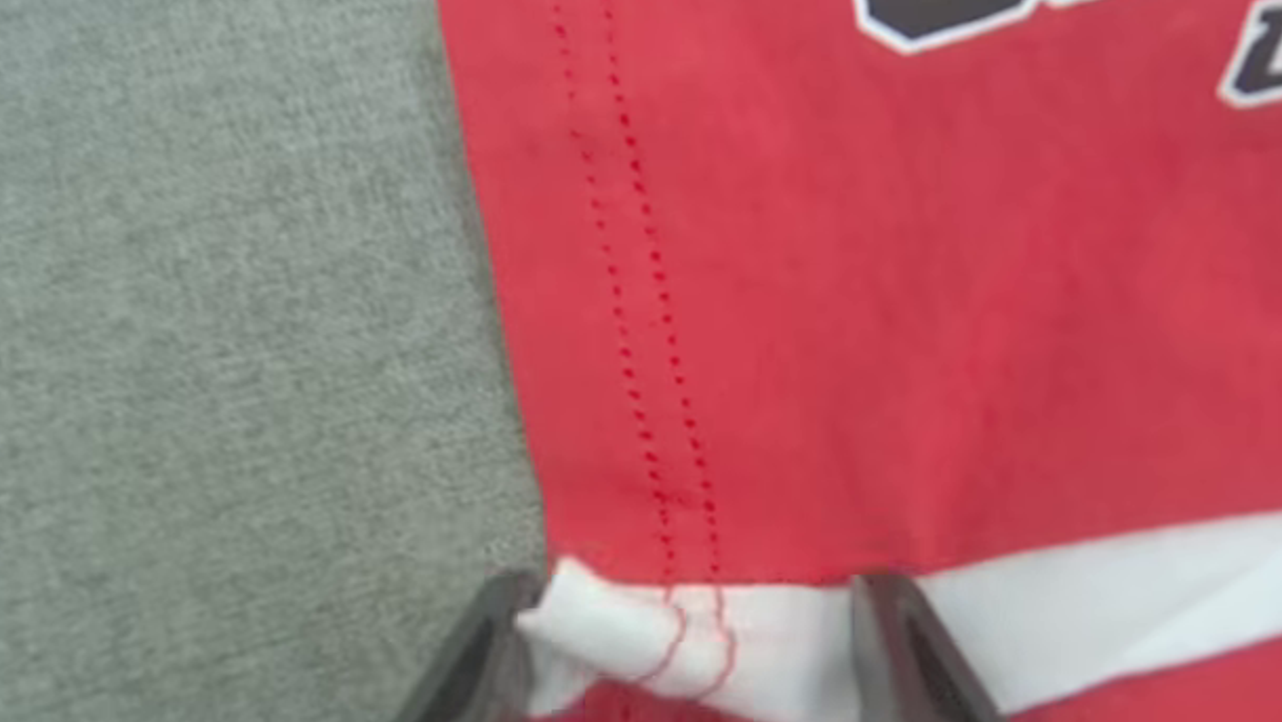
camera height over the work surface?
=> The camera is at 10.3 centimetres.
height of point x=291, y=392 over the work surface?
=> It's 0.0 centimetres up.
